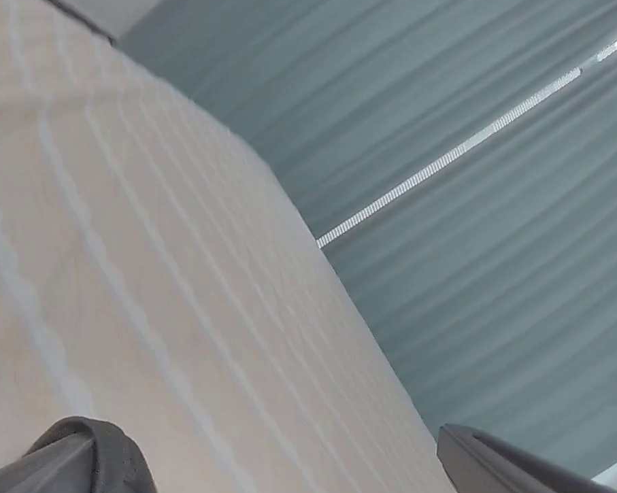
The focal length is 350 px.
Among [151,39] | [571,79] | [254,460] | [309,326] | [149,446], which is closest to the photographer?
[149,446]

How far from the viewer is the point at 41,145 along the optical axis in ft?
0.702

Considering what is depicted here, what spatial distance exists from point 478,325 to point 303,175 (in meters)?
0.956

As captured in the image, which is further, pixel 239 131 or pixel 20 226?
pixel 239 131

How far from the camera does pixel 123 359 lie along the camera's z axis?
18.4 centimetres

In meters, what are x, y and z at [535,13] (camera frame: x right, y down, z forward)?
(1.046, -1.056, 1.294)

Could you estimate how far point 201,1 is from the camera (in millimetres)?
1615

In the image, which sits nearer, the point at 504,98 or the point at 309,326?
the point at 309,326

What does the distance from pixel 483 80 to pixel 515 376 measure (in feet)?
4.058

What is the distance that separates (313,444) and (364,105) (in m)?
1.399

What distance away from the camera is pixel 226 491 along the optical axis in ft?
0.621

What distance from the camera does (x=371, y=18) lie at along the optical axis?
144.4 centimetres

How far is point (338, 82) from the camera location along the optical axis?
1.474 m

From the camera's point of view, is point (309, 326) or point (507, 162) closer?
point (309, 326)

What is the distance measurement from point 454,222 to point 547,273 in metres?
0.446

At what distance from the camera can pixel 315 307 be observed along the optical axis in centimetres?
66.5

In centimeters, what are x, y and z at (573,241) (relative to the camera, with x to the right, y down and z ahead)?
(109.1, -3.1, 127.6)

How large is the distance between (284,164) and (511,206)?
0.964 metres

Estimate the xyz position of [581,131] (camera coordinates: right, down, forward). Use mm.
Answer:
(1162, -490, 1266)

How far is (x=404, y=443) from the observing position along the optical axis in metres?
0.684

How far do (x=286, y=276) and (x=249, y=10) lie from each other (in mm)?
1575

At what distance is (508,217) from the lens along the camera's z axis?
4.376 feet

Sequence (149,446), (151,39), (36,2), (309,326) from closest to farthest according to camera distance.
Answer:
(149,446)
(36,2)
(309,326)
(151,39)
